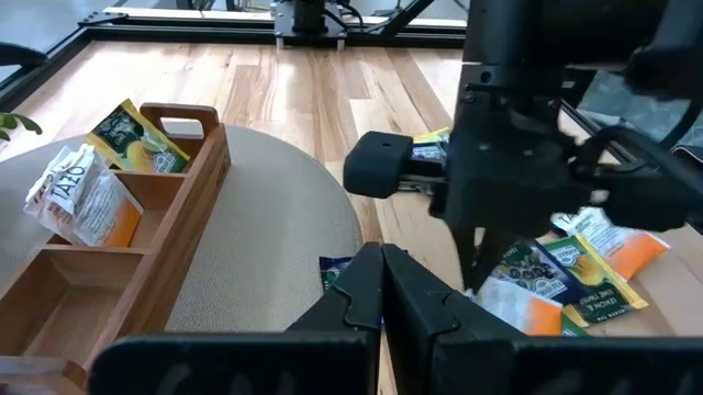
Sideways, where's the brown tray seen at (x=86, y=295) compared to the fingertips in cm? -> left by 19.7cm
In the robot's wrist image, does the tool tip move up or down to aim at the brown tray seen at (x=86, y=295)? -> down
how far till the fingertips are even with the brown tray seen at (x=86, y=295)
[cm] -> 11.0cm
